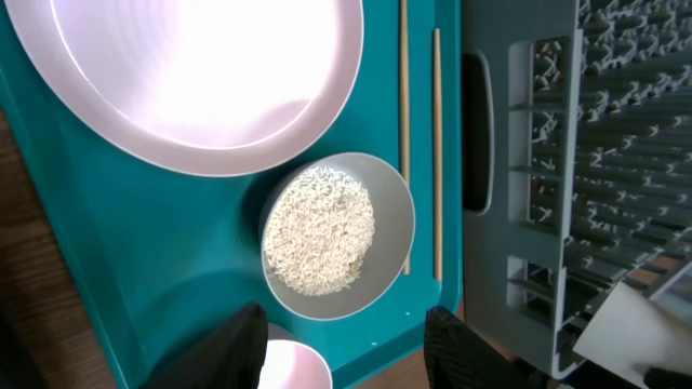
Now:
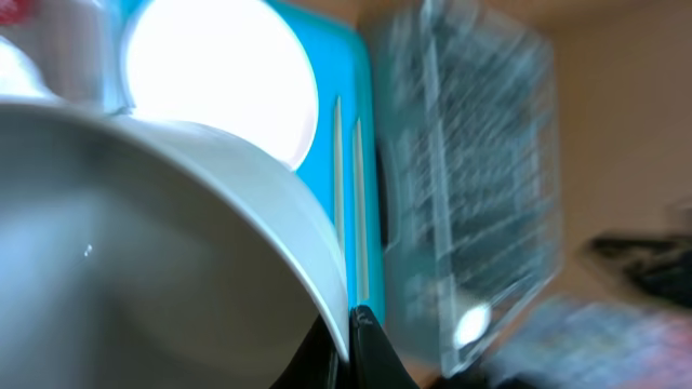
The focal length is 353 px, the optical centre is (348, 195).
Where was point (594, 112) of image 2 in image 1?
out of view
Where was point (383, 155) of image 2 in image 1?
[472, 81]
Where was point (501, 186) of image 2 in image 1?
[675, 98]
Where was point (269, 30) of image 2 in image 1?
out of view
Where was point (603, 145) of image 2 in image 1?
out of view
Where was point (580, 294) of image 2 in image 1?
out of view
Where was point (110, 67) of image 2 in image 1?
out of view
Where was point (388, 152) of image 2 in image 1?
[481, 77]
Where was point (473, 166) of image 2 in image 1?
[629, 74]
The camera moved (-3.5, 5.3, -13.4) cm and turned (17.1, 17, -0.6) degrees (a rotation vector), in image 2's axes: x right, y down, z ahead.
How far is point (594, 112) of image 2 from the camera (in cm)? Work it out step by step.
Match in image 1: out of view, so can't triangulate
Depth by eye ≈ 89.9 cm
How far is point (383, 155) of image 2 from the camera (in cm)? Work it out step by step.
Match in image 1: (472, 81)
Lens distortion: small
With the camera's turn undone = (472, 81) rotated by (-17.1, -17, 0.6) degrees = (359, 194)
Parallax in y = 194 - 155 = 39 px
Pixels from centre = 194 - 195 = -1 px
Depth = (focal length · move down - pixels from centre · move ahead) / parallax = (353 · 5.3 - (-1) · (-13.4)) / 39 = (1870.9 - 13.4) / 39 = 1857.5 / 39 = 47.6 cm
